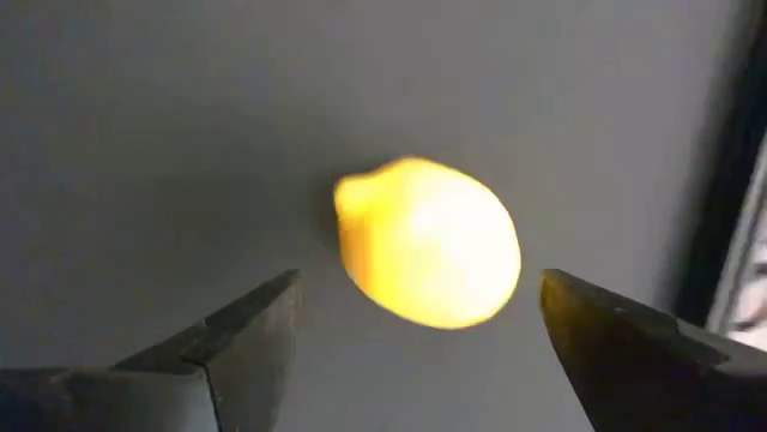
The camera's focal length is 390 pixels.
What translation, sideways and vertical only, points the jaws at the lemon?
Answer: 0.1 centimetres right / 1.0 centimetres up
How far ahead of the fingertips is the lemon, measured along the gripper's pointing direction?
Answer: 1.1 centimetres
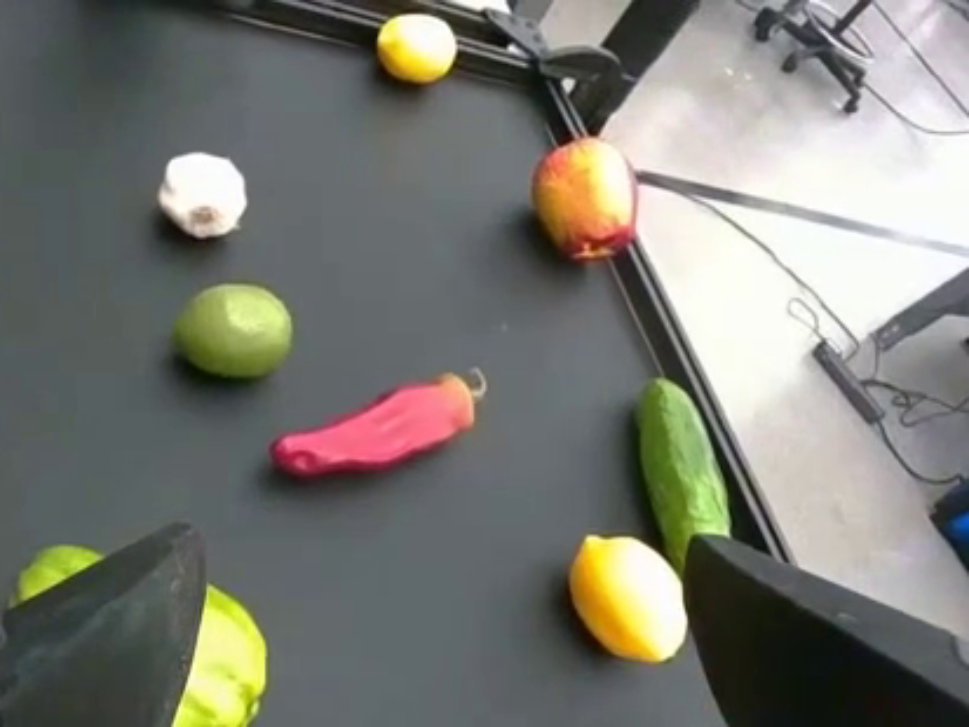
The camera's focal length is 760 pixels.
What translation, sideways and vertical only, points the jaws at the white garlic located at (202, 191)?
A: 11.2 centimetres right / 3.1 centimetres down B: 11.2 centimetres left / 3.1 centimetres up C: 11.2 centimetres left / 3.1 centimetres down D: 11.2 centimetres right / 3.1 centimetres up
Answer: B
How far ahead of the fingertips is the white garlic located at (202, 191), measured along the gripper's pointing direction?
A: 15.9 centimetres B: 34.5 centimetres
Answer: B
